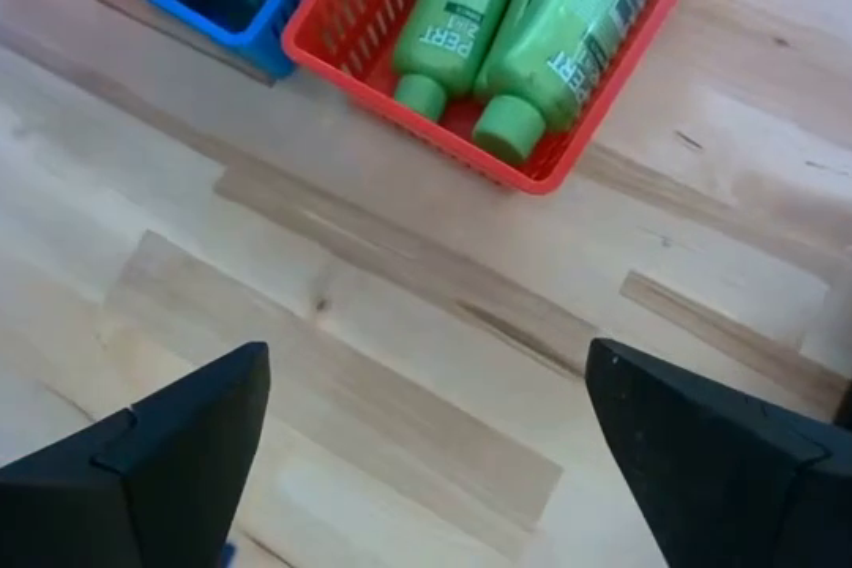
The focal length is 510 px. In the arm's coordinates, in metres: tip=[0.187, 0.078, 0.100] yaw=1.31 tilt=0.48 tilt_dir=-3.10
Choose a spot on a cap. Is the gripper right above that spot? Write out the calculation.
Cap: pixel (508, 131)
Going straight down, the gripper lands at: (455, 352)
Error right in the image ≈ 0.020 m
Error up in the image ≈ 0.078 m
Image right, in the arm's axes = (cos(yaw), sin(yaw)) = (cos(1.31), sin(1.31)) = (0.258, 0.966)
Image up, in the arm's axes = (-sin(yaw), cos(yaw)) = (-0.966, 0.258)
Move = error right * image right + error up * image up = 0.020 * (0.258, 0.966) + 0.078 * (-0.966, 0.258) = (-0.070, 0.039) m
New position = tip + move = (0.187, 0.078) + (-0.070, 0.039) = (0.117, 0.117) m
Length of the move = sqrt((-0.070)^2 + 0.039^2) = 0.080 m
Lined up (within 0.02 m)? 0.080 >= 0.02, so no
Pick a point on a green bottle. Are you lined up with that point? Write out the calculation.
Green bottle: pixel (546, 71)
Going straight down, the gripper lands at: (455, 352)
Error right in the image ≈ 0.033 m
Error up in the image ≈ 0.098 m
Image right, in the arm's axes = (cos(yaw), sin(yaw)) = (cos(1.31), sin(1.31)) = (0.258, 0.966)
Image up, in the arm's axes = (-sin(yaw), cos(yaw)) = (-0.966, 0.258)
Move = error right * image right + error up * image up = 0.033 * (0.258, 0.966) + 0.098 * (-0.966, 0.258) = (-0.086, 0.057) m
New position = tip + move = (0.187, 0.078) + (-0.086, 0.057) = (0.101, 0.135) m
Length of the move = sqrt((-0.086)^2 + 0.057^2) = 0.103 m
Lined up (within 0.02 m)? 0.103 >= 0.02, so no
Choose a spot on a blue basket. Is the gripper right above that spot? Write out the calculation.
Blue basket: pixel (256, 44)
Going straight down, the gripper lands at: (455, 352)
Error right in the image ≈ -0.072 m
Error up in the image ≈ 0.115 m
Image right, in the arm's axes = (cos(yaw), sin(yaw)) = (cos(1.31), sin(1.31)) = (0.258, 0.966)
Image up, in the arm's axes = (-sin(yaw), cos(yaw)) = (-0.966, 0.258)
Move = error right * image right + error up * image up = -0.072 * (0.258, 0.966) + 0.115 * (-0.966, 0.258) = (-0.130, -0.040) m
New position = tip + move = (0.187, 0.078) + (-0.130, -0.040) = (0.057, 0.038) m
Length of the move = sqrt((-0.130)^2 + (-0.040)^2) = 0.136 m
Lined up (within 0.02 m)? 0.136 >= 0.02, so no
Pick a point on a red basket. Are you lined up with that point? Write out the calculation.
Red basket: pixel (340, 37)
Going straight down, the gripper lands at: (455, 352)
Error right in the image ≈ -0.045 m
Error up in the image ≈ 0.128 m
Image right, in the arm's axes = (cos(yaw), sin(yaw)) = (cos(1.31), sin(1.31)) = (0.258, 0.966)
Image up, in the arm's axes = (-sin(yaw), cos(yaw)) = (-0.966, 0.258)
Move = error right * image right + error up * image up = -0.045 * (0.258, 0.966) + 0.128 * (-0.966, 0.258) = (-0.135, -0.010) m
New position = tip + move = (0.187, 0.078) + (-0.135, -0.010) = (0.052, 0.068) m
Length of the move = sqrt((-0.135)^2 + (-0.010)^2) = 0.135 m
Lined up (within 0.02 m)? 0.135 >= 0.02, so no
